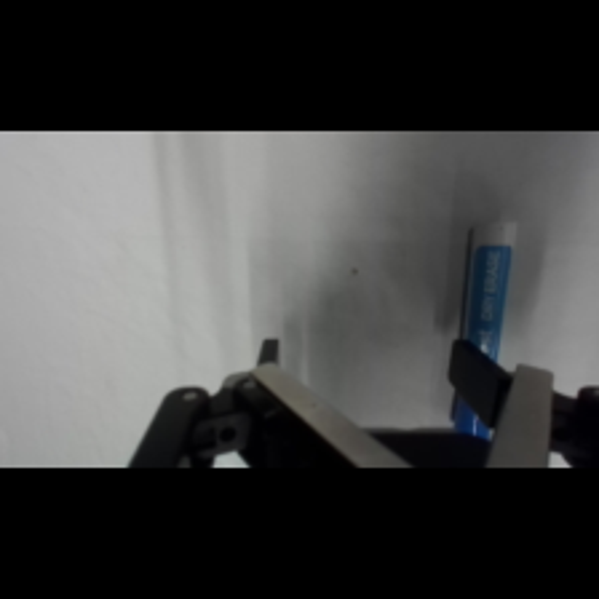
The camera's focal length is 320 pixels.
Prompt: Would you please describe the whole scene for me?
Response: A robot gripper with dark and metallic fingers reaches in from the bottom of the view over a pale, mostly bare surface. A blue and white dry erase marker is on the right, partly hidden by one of the fingers. Soft shadows fall across the surface.

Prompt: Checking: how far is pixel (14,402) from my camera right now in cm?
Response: 29

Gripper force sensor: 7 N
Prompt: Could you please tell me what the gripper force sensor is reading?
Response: The gripper force sensor is reading 7 N.

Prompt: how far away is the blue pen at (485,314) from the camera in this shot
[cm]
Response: 16

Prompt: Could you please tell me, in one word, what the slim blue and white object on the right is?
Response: Marker

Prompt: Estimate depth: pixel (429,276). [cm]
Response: 18

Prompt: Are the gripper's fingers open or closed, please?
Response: They are open.

